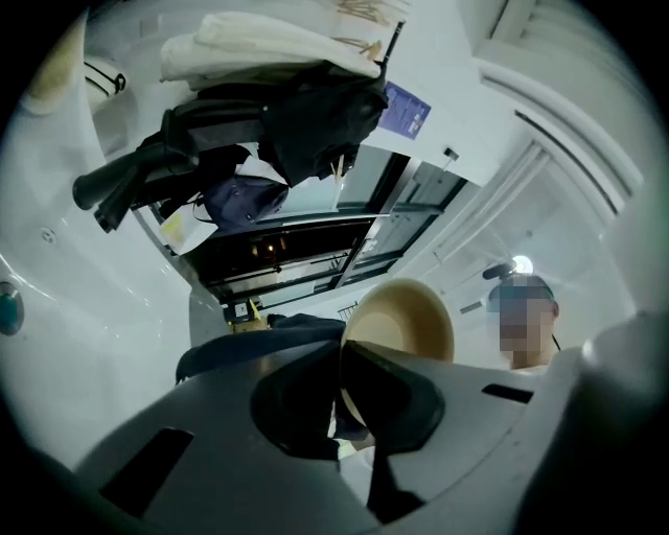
Question: the depth at pixel (385, 167), in meters? Reply in plain English.
Answer: The distance from the camera to pixel (385, 167) is 1.64 m.

Question: How far away does the bowl at pixel (407, 323) sit from the point where this was shot, in meters? Reply in plain English.
Answer: The z-distance from the camera to the bowl at pixel (407, 323) is 0.13 m.

Question: Distance of pixel (451, 295) from the lens, in meters? Reply in plain English.
Answer: The z-distance from the camera to pixel (451, 295) is 3.53 m.

Question: camera to pixel (462, 280) distance pls
(in meters) Reply in plain English.
Answer: From the viewpoint of this photo, pixel (462, 280) is 3.21 m away.

Question: What distance separates pixel (431, 243) from the camera, in meters? Reply in plain English.
Answer: The range from the camera to pixel (431, 243) is 3.35 m.

